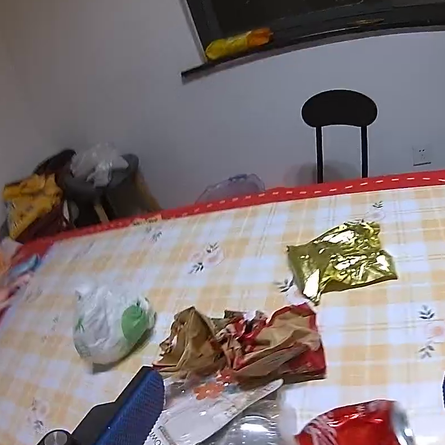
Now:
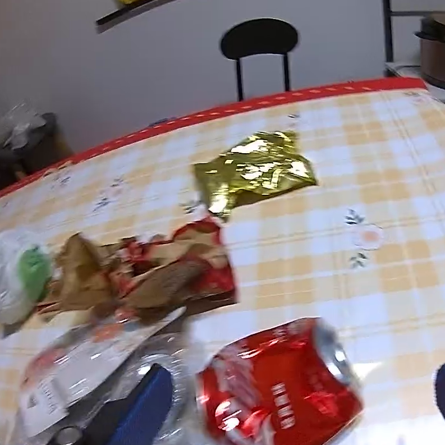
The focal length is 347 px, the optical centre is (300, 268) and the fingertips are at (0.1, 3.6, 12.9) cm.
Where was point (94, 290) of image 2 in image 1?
[205, 357]
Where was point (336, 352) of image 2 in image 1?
[406, 429]
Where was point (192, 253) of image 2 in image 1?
[294, 337]
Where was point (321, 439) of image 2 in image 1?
out of view
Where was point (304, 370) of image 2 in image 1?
[379, 440]
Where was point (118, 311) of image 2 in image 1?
[218, 373]
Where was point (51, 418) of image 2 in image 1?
out of view
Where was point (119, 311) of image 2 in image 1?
[218, 373]
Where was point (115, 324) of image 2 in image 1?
[216, 384]
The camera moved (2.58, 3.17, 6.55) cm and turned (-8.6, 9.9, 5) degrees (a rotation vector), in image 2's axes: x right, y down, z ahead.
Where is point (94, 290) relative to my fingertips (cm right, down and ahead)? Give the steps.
Match in image 1: (205, 357)
Lens distortion: too large to triangulate
Depth by eye ≈ 24.8 cm
Right of the camera ≈ -16.9 cm
Down from the camera ≈ 1.8 cm
From the fingertips = (right, down, depth) - fingertips = (-16.9, 1.8, 24.8) - (0.1, 3.6, 12.9) = (-17.0, -1.8, 11.9) cm
Between the fingers? no
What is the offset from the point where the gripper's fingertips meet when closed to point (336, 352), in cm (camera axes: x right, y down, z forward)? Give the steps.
Match in image 1: (406, 429)
Lens distortion: too large to triangulate
Depth by eye ≈ 19.7 cm
Right of the camera = (x - centre x) * depth / focal length = (336 - 300) * 19.7 / 347 = 2.0 cm
Down from the camera = (y - centre y) * depth / focal length = (352 - 268) * 19.7 / 347 = 4.8 cm
From the fingertips = (right, down, depth) - fingertips = (2.0, 4.8, 19.7) - (0.1, 3.6, 12.9) = (1.9, 1.2, 6.8) cm
Between the fingers? no
